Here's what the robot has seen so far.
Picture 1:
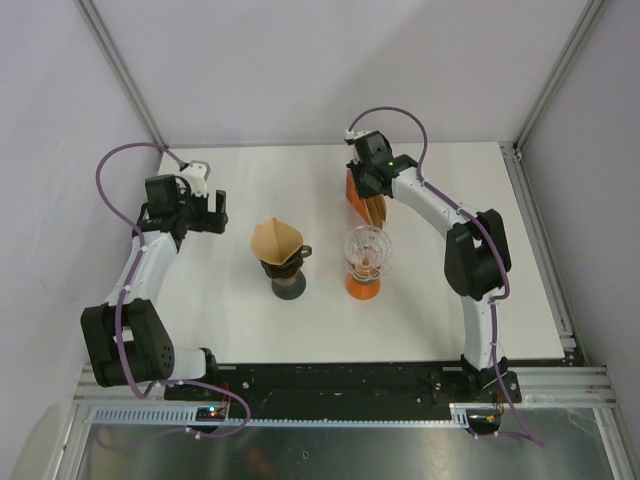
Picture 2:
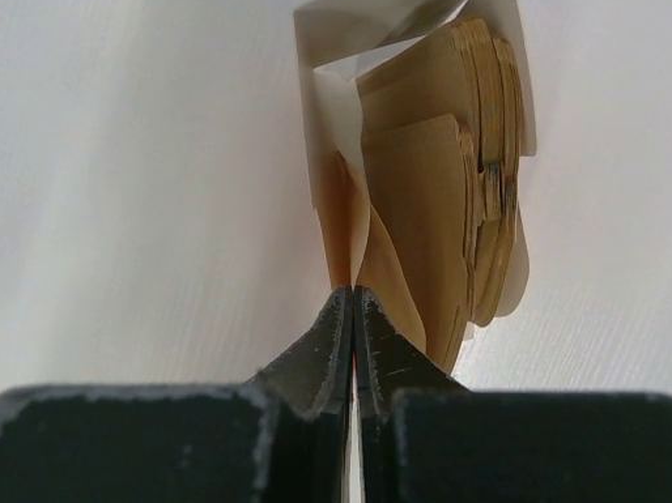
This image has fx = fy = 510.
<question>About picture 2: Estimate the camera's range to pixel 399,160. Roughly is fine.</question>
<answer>176 mm, roughly.</answer>
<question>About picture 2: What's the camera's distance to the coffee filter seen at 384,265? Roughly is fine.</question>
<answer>About 163 mm.</answer>
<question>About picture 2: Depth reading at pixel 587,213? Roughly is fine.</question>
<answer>I'd say 249 mm.</answer>
